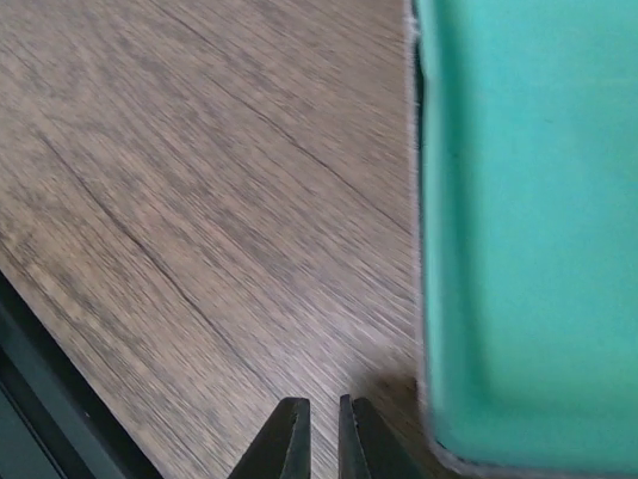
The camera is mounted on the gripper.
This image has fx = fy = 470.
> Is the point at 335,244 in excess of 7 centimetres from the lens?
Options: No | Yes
Yes
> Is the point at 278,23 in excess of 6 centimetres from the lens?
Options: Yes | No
Yes
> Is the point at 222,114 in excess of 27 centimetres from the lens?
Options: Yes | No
No
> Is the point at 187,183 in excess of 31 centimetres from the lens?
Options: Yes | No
No
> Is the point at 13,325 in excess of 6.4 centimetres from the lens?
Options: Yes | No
Yes
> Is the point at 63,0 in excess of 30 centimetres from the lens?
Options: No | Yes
No
